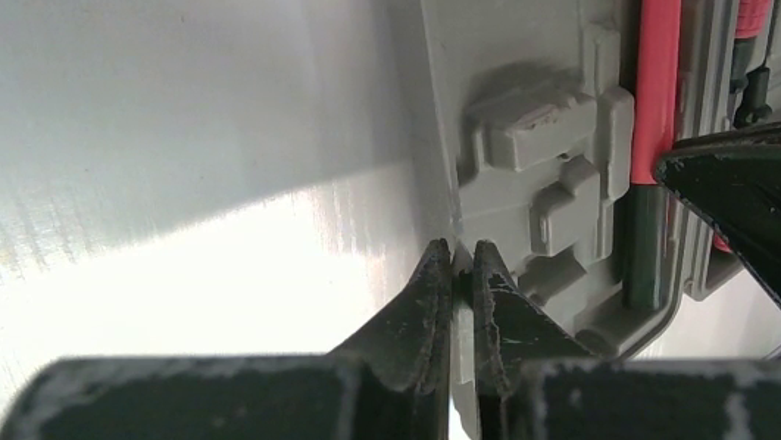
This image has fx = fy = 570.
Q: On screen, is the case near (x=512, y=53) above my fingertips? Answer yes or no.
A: Yes.
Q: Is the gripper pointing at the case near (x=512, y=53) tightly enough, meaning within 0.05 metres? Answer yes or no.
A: Yes.
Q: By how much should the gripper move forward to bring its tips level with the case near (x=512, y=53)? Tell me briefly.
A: 0.06 metres along the approach axis.
